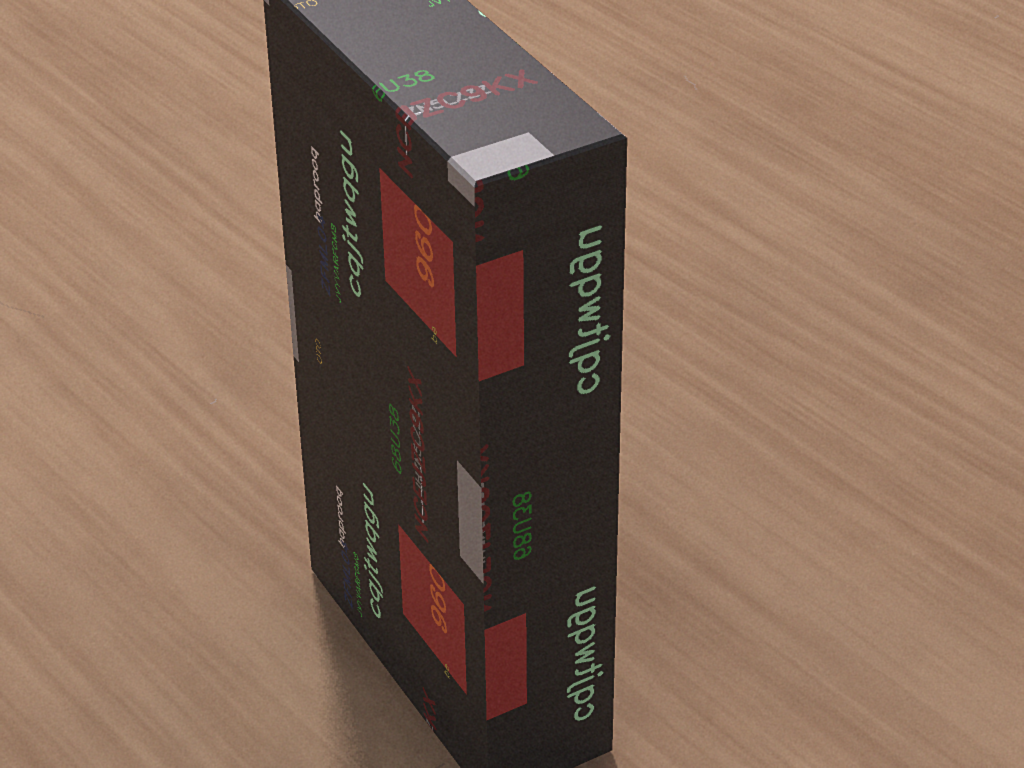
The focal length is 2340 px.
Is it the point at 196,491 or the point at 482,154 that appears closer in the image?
the point at 482,154

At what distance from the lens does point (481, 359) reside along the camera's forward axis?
0.480 m

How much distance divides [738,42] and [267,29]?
1.165 feet

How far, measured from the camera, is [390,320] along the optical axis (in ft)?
1.694

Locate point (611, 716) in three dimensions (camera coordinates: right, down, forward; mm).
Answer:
(24, 81, 568)

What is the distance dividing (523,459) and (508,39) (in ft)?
0.294

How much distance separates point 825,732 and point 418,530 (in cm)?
11.9

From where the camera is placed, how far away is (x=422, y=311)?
1.633 feet

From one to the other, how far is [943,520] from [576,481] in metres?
0.166

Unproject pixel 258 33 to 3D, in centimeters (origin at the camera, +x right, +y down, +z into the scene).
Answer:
(-9.3, -12.9, 85.9)

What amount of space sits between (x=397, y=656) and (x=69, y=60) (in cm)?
34.3

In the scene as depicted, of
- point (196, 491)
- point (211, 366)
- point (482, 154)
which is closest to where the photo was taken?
point (482, 154)

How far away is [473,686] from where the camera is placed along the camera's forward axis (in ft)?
1.788

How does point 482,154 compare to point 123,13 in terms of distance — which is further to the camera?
point 123,13

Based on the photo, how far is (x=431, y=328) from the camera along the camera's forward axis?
49.6 cm

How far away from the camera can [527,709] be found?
0.550 meters

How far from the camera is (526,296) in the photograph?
47.6 centimetres

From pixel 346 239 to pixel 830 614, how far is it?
177 mm

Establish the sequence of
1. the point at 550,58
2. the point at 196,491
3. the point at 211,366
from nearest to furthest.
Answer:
the point at 196,491 → the point at 211,366 → the point at 550,58

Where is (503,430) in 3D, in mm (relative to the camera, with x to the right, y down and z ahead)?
(-2, 10, 494)

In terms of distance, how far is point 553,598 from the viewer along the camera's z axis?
53.3 cm

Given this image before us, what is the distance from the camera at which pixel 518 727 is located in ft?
1.811

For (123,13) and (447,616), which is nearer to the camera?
(447,616)
